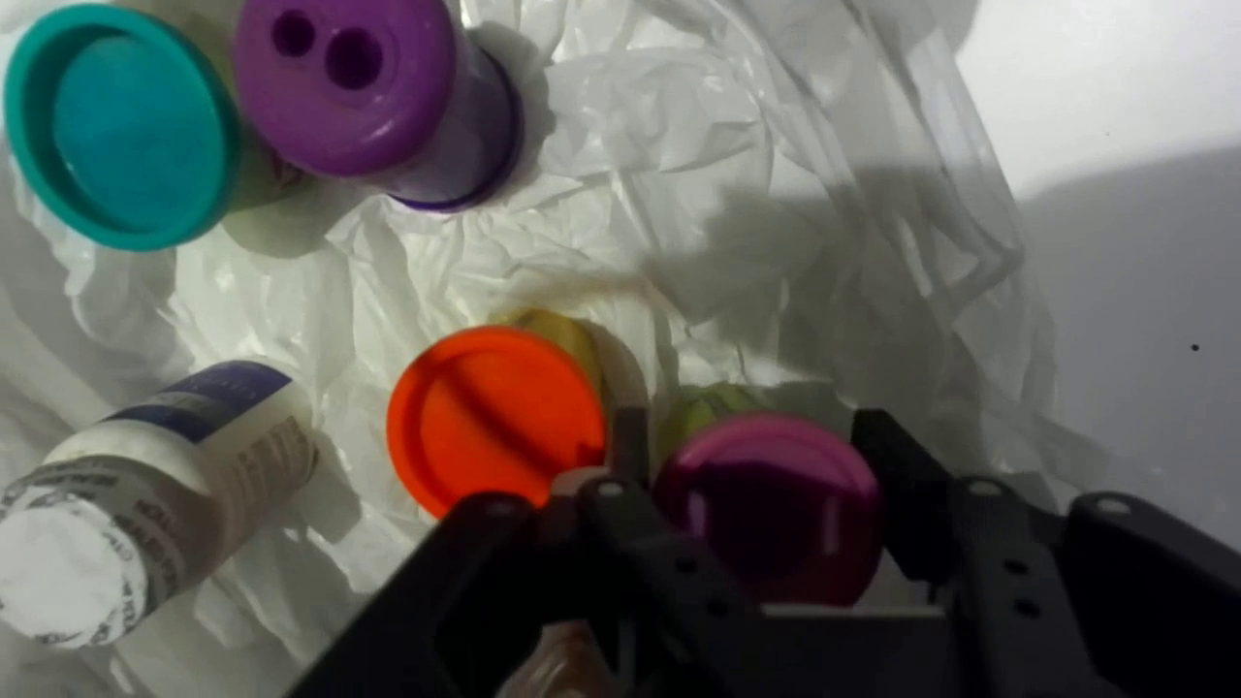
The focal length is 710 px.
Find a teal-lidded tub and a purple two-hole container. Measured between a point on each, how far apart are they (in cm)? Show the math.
Teal-lidded tub: pixel (137, 137), depth ≈ 15.6 cm
Purple two-hole container: pixel (349, 78), depth ≈ 13.7 cm
Difference across the image ≈ 5.4 cm
Depth difference = 15.6 − 13.7 = 1.9 cm
Total distance = √(difference across the image² + depth difference²) = √(5.4² + 1.9²) = 5.7 cm
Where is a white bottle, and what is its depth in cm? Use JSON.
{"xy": [98, 543], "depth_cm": 14.9}
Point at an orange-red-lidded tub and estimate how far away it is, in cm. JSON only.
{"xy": [494, 418], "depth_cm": 16.5}
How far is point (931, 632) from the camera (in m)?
0.093
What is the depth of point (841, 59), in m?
0.178
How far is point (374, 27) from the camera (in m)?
0.134
